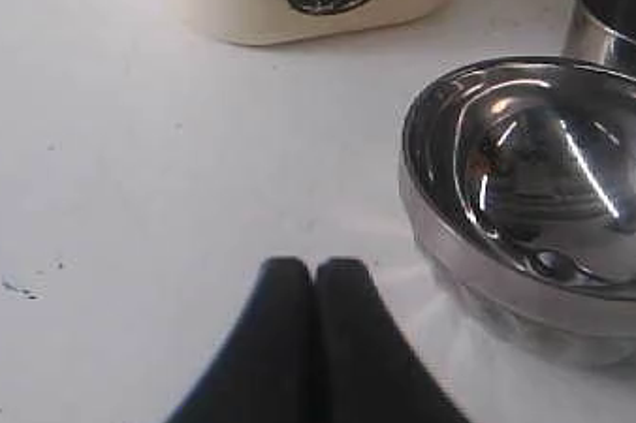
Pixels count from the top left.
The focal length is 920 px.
Along the approach direction, how far must the gripper still advance to reach the steel bowl at 586,205? Tell me briefly. About 17.6 cm along the axis.
Whether the steel bowl at 586,205 is to the gripper's right. Write 1 for yes and 0 for no. 1
